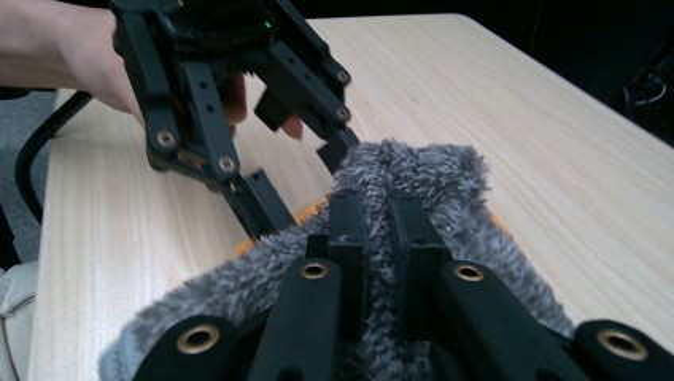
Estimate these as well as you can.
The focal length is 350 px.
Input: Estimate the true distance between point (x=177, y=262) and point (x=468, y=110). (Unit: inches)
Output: 13.1
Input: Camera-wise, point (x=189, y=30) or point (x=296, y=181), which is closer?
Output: point (x=189, y=30)
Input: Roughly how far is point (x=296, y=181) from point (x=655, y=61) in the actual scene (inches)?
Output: 68.6
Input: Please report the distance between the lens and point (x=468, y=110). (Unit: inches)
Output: 15.4
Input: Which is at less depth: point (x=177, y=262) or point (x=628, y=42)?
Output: point (x=177, y=262)
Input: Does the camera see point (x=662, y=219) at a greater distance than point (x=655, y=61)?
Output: no
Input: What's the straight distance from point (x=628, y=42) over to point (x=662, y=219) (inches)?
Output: 53.3
